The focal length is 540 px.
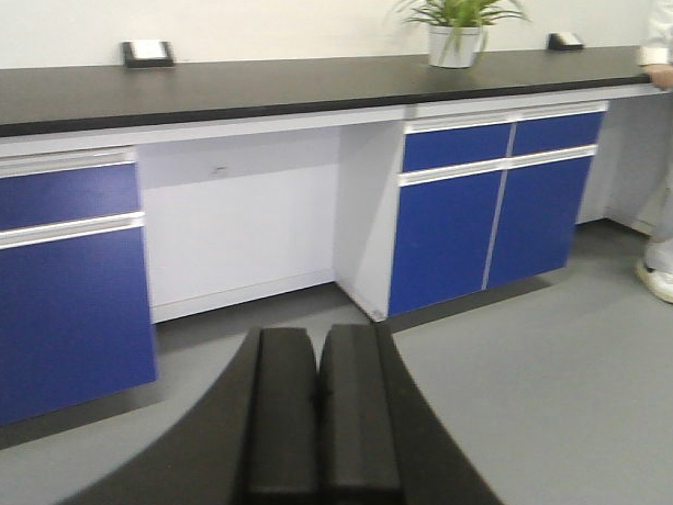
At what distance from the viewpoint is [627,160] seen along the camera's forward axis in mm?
2470

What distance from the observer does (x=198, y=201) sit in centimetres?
160.0

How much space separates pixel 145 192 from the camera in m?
1.510

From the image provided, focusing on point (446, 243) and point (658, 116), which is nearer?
point (446, 243)

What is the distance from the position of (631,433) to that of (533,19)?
1.755 meters

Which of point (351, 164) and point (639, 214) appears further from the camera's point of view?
point (639, 214)

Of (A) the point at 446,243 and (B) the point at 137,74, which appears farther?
(A) the point at 446,243

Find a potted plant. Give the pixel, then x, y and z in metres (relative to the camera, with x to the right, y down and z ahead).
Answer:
(458, 25), at (0.382, -0.713, 1.695)

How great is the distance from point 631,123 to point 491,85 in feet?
4.069

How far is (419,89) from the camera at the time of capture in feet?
4.700

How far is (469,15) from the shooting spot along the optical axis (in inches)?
67.61

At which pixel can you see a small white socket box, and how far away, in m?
(148, 54), 1.619 m

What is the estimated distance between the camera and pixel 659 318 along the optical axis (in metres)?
1.902

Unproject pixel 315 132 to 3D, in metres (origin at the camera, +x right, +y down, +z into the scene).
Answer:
(-0.066, -0.378, 1.684)

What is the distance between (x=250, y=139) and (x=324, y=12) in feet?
2.078

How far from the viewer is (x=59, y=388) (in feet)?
4.124

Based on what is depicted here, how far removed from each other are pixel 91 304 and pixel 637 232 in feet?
7.732

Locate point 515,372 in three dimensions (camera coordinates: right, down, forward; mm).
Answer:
(509, 342, 1597)

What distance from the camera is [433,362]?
1.621 m
